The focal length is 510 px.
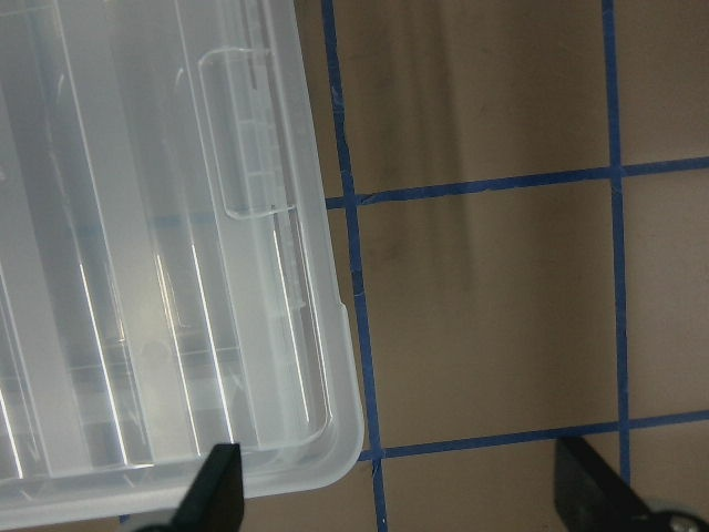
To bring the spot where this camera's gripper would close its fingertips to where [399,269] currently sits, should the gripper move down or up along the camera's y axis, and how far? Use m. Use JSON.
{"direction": "up", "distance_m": 0.053}

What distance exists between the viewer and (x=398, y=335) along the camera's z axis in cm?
47.0

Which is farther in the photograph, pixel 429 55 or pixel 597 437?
pixel 597 437

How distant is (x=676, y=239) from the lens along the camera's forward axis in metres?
0.465

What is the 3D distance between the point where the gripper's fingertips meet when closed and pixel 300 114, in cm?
20.4

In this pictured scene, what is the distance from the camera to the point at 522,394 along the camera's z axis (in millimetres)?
482

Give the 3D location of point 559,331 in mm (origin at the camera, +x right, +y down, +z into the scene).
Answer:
(184, 64, 474)

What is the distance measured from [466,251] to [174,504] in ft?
0.993

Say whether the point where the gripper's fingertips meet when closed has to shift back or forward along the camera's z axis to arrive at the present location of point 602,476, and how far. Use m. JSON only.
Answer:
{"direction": "back", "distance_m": 0.037}

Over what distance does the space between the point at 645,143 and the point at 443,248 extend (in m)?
0.200

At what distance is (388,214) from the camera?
17.90 inches

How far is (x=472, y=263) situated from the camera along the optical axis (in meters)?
0.463

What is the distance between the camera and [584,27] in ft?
1.434

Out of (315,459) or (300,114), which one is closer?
(300,114)

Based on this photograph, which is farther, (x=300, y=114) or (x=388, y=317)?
(x=388, y=317)

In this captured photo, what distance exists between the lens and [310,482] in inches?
12.08

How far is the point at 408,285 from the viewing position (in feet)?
1.523

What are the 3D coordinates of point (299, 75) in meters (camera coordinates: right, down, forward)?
(-0.036, -0.108, 0.296)

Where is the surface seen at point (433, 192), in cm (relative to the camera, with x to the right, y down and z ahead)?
(6.4, -6.2, 45.3)

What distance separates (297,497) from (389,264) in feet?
0.789

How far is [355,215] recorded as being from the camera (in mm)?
454

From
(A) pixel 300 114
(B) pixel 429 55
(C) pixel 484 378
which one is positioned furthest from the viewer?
(C) pixel 484 378

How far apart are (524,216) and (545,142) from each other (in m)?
0.067

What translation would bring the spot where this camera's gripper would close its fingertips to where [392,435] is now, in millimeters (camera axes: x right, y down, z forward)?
(19, 103, 324)

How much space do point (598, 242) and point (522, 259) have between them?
7.1 centimetres

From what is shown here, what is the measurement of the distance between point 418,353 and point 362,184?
162 mm

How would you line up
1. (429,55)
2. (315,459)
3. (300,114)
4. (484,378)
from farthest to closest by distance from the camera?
(484,378), (429,55), (315,459), (300,114)
